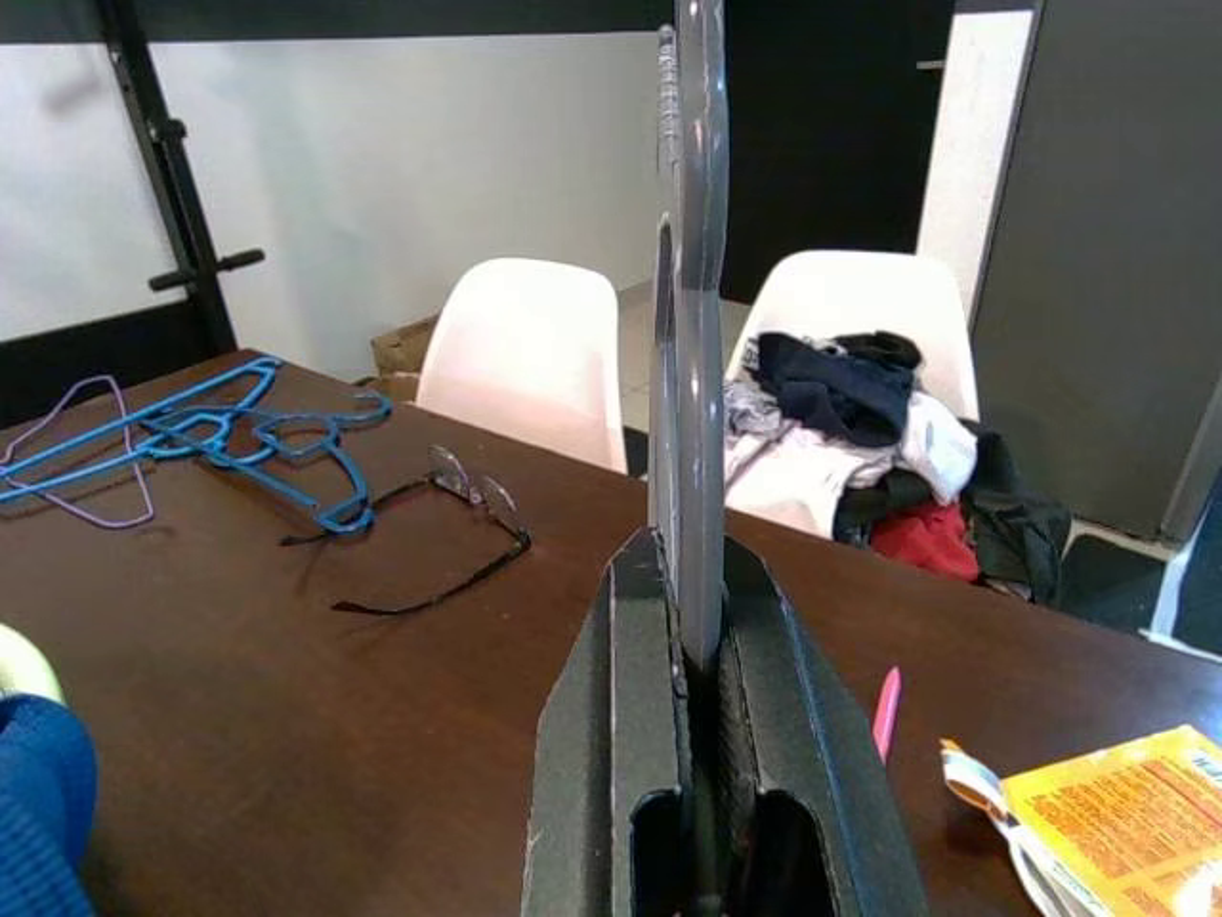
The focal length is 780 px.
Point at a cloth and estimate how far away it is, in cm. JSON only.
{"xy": [846, 396], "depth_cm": 88.0}
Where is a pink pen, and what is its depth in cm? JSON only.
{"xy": [888, 698], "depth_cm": 41.5}
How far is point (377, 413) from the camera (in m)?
0.771
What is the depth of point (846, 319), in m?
1.045
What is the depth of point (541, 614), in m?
0.500
